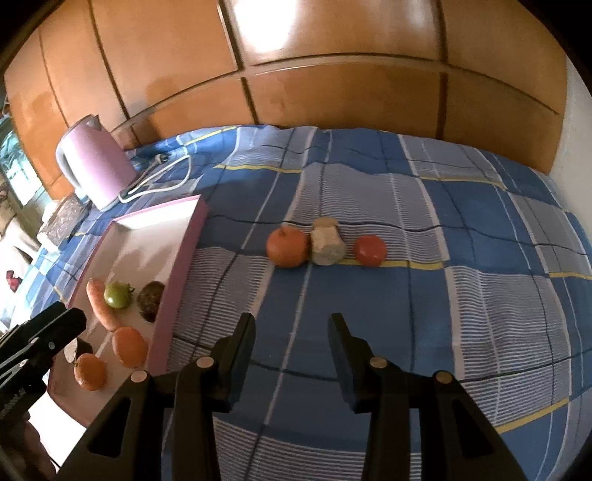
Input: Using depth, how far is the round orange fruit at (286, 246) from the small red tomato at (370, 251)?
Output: Roughly 0.073 meters in a straight line.
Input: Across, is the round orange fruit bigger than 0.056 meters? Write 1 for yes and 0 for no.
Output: 0
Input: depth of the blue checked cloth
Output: 0.156 meters from the camera.
